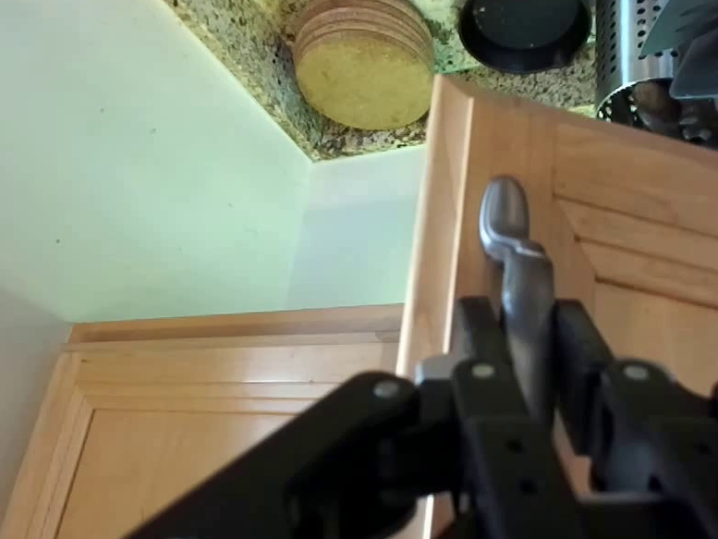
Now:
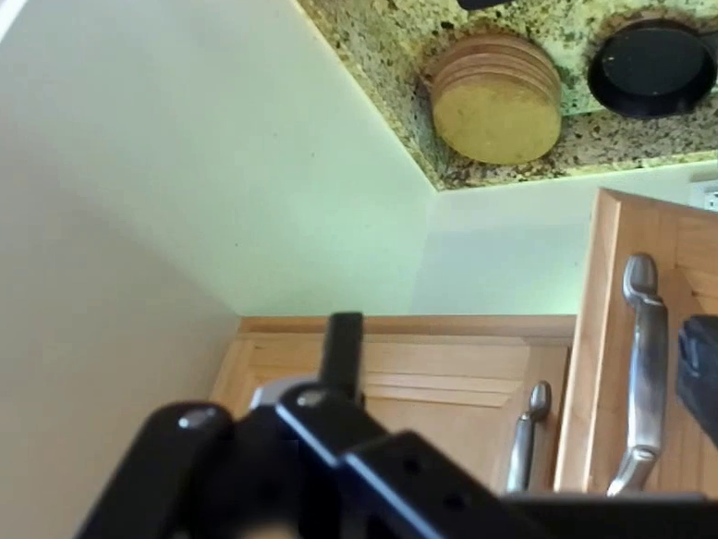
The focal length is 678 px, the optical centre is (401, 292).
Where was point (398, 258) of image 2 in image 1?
[272, 239]
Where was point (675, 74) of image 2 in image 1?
[550, 24]
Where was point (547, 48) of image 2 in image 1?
[414, 0]
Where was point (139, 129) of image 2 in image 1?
out of view
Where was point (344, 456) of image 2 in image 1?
on the gripper
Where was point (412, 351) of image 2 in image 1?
[254, 356]
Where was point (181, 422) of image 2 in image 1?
on the gripper
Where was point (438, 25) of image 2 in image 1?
out of view
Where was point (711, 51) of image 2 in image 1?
out of view
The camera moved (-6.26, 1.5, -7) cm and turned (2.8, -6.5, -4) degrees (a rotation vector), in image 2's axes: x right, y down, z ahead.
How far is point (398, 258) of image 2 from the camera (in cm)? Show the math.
Same point in image 1: (272, 239)
Lens distortion: small
With the camera's turn undone = (272, 239) rotated by (-2.8, 6.5, 4) degrees = (353, 267)
Parallax in x = 353 - 398 = -45 px
Pixels from centre = 353 - 401 = -48 px
Depth = (focal length * move right - pixels from centre * move ahead) / parallax = (678 * (-6.26) - (-48) * (-7)) / (-45) = (-4244.28 - 336) / (-45) = -4580.28 / (-45) = 101.8 cm
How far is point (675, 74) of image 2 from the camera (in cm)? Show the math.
Same point in image 1: (550, 24)
Lens distortion: small
With the camera's turn undone = (550, 24) rotated by (-2.8, 6.5, 4) degrees = (647, 67)
Parallax in x = 647 - 675 = -28 px
Pixels from centre = 647 - 401 = 246 px
Depth = (focal length * move right - pixels from centre * move ahead) / parallax = (678 * (-6.26) - 246 * (-7)) / (-28) = (-4244.28 - (-1722)) / (-28) = -2522.28 / (-28) = 90.1 cm
